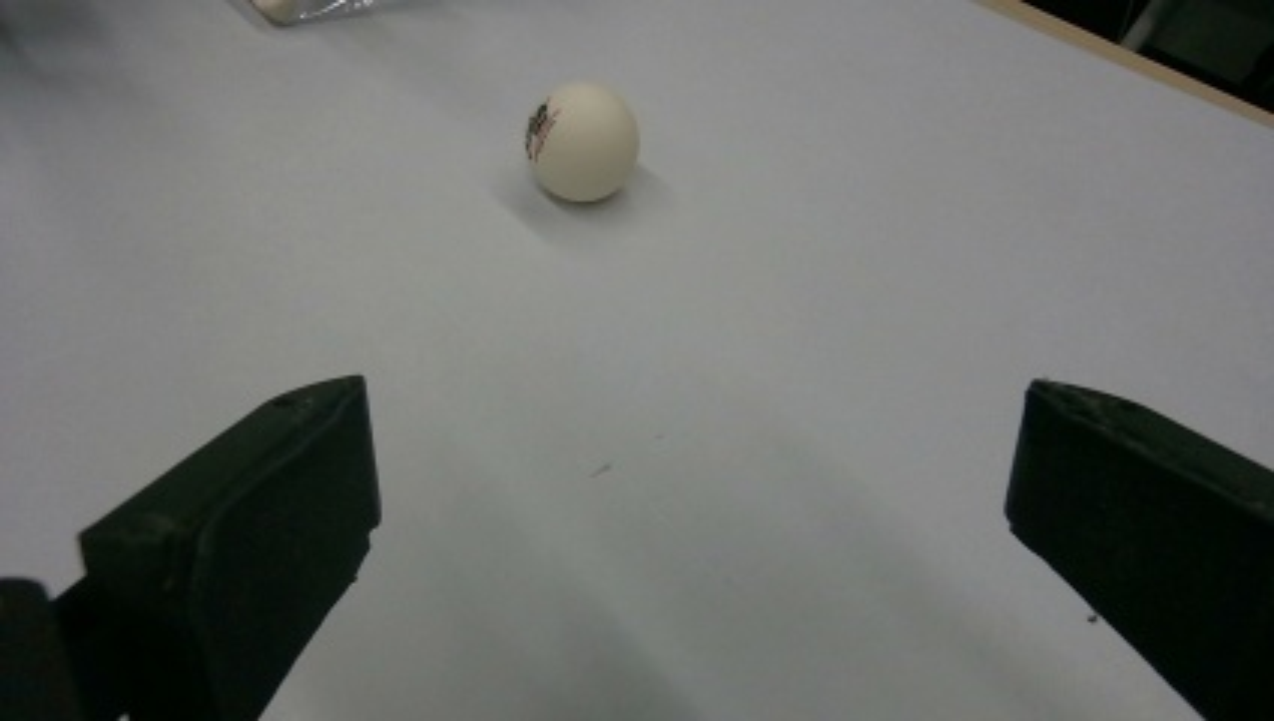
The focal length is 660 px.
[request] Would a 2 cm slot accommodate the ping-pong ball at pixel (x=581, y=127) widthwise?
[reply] No.
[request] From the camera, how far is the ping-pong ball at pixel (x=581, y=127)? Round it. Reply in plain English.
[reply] Its depth is about 21 cm.
